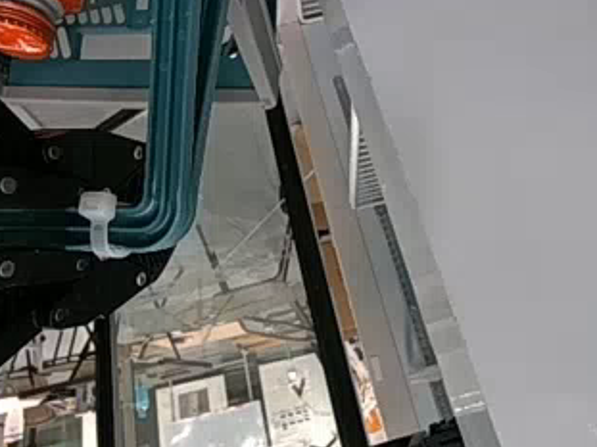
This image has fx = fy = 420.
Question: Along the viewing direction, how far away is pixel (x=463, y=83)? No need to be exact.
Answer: 19 cm

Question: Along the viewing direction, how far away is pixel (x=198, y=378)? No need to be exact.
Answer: 88 cm

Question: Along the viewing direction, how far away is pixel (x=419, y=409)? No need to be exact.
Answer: 58 cm

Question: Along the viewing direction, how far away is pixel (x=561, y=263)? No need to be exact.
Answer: 16 cm

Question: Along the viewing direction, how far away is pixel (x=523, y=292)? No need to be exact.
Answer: 16 cm

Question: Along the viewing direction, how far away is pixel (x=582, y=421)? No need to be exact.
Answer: 14 cm

